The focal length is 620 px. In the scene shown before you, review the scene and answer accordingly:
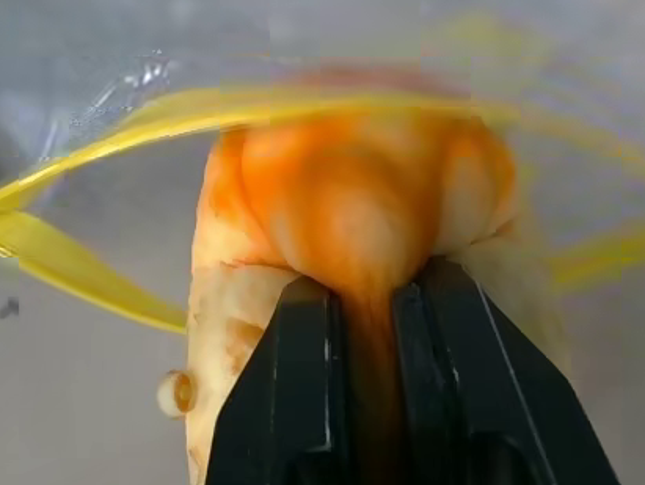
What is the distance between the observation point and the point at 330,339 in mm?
73

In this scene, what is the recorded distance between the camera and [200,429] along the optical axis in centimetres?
8.8

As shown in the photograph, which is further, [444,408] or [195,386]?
[195,386]

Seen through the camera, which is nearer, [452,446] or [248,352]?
[452,446]

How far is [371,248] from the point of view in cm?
8.1

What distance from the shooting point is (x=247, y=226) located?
93mm

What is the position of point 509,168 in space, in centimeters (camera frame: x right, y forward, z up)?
(2.9, 9.9, 1.2)

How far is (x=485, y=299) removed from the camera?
0.08 metres

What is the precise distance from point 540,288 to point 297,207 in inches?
1.53

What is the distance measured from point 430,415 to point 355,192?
32mm

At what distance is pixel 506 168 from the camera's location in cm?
9.7

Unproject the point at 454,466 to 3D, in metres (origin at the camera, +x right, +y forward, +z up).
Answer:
(0.013, 0.063, -0.023)

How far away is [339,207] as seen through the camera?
3.29 inches

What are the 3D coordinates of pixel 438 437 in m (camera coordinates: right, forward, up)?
(0.012, 0.064, -0.020)

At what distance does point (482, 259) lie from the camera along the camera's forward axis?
0.09 meters

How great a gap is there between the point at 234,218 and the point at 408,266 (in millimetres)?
28

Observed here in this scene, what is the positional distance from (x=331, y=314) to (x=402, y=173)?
0.02 metres

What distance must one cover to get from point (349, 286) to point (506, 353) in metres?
0.02

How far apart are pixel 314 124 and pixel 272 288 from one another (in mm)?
25

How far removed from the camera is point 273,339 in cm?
7.5
